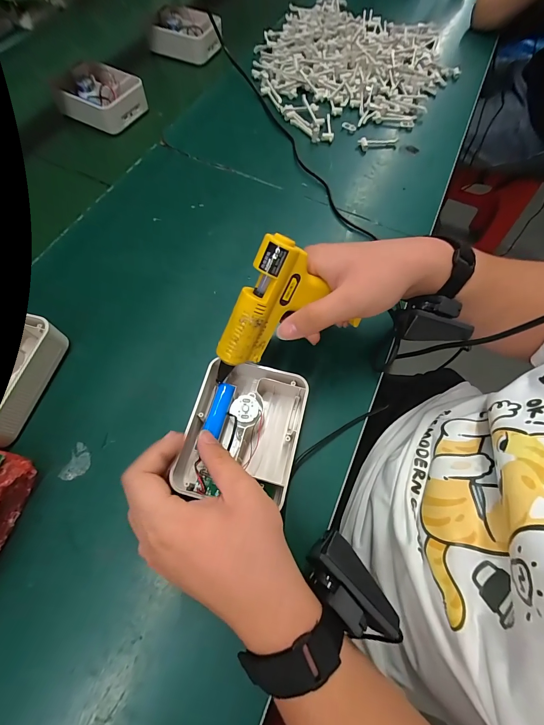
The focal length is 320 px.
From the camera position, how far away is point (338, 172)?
482 mm

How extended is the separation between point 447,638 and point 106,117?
77.4 cm

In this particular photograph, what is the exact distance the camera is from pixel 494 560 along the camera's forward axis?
26.9cm

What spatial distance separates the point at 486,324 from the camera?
12.65 inches

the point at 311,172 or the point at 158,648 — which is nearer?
the point at 158,648

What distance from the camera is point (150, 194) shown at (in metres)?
0.447

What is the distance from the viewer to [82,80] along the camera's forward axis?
20.23 inches

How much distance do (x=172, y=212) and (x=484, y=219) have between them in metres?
1.546

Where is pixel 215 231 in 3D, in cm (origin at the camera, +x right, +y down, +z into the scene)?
(-7.6, -17.7, 42.6)

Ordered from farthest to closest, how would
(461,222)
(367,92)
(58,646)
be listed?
(461,222), (367,92), (58,646)

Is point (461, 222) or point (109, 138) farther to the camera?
point (461, 222)

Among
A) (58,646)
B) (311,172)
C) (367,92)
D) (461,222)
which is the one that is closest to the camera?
(58,646)

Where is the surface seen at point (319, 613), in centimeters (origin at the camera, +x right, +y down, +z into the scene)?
(3.1, 16.2, 20.4)

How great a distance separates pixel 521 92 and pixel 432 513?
3.952 ft

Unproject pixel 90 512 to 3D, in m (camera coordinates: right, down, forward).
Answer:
(-0.166, 0.137, 0.289)

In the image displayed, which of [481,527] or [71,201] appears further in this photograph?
[71,201]

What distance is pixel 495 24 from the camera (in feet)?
2.231

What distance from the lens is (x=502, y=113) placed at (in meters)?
0.849

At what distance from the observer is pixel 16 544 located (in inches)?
10.75

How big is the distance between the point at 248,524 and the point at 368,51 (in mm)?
825

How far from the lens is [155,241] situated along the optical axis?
41.5 centimetres

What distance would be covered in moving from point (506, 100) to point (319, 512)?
3.905 feet

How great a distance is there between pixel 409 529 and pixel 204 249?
398mm
